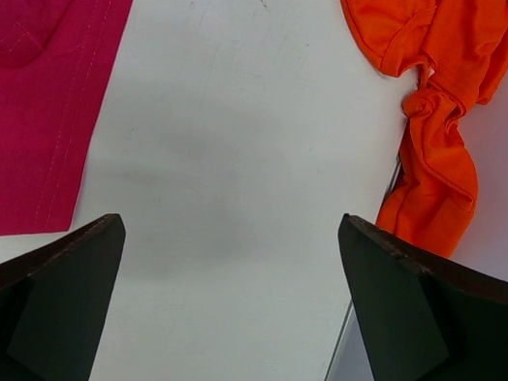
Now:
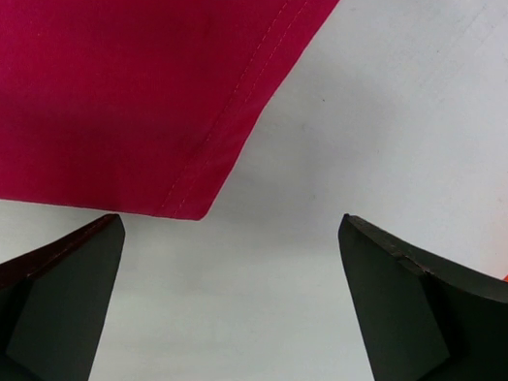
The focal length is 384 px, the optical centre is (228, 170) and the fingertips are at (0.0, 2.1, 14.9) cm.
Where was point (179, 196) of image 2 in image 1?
[45, 213]
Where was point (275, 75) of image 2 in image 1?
[86, 119]
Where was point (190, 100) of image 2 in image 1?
[29, 147]
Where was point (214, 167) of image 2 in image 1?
[64, 187]
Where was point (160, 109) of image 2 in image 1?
[10, 156]
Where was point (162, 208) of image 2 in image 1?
[35, 225]
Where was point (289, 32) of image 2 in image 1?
[84, 92]
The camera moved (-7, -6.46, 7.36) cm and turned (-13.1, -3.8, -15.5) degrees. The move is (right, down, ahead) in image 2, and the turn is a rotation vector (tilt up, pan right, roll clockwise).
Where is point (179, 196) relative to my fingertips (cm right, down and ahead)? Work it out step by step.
In image 1: (45, 213)
Lens distortion: small
With the camera's turn undone = (45, 213) rotated by (13.1, 3.8, 15.5) degrees = (80, 79)
Parallax in y = 79 - 196 = -117 px
Pixels from centre = 79 - 170 = -91 px
Depth = (focal length · move down - pixels from centre · move ahead) / parallax = (384 · (-6.46) - (-91) · 7.36) / (-117) = (-2480.64 - (-669.76)) / (-117) = -1810.88 / (-117) = 15.5 cm
Right of the camera = (x - centre x) · depth / focal length = (179 - 228) · 15.5 / 384 = -2.0 cm
Down from the camera = (y - centre y) · depth / focal length = (196 - 170) · 15.5 / 384 = 1.0 cm
Offset = (right, down, depth) - fingertips = (-2.0, 1.0, 15.5) - (0.0, 2.1, 14.9) = (-2.0, -1.1, 0.6) cm
Is that point where the fingertips would close? maybe
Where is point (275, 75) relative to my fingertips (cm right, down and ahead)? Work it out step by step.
In image 1: (86, 119)
Lens distortion: small
With the camera's turn undone = (86, 119) rotated by (13.1, 3.8, 15.5) degrees = (137, -7)
Parallax in x = 137 - 275 = -138 px
Pixels from centre = 137 - 228 = -91 px
Depth = (focal length · move right - pixels from centre · move ahead) / parallax = (384 · (-7) - (-91) · 7.36) / (-138) = (-2688 - (-669.76)) / (-138) = -2018.24 / (-138) = 14.6 cm
Right of the camera = (x - centre x) · depth / focal length = (275 - 228) · 14.6 / 384 = 1.8 cm
Down from the camera = (y - centre y) · depth / focal length = (75 - 170) · 14.6 / 384 = -3.6 cm
Offset = (right, down, depth) - fingertips = (1.8, -3.6, 14.6) - (0.0, 2.1, 14.9) = (1.8, -5.7, -0.3) cm
Is that point where the fingertips would close? no
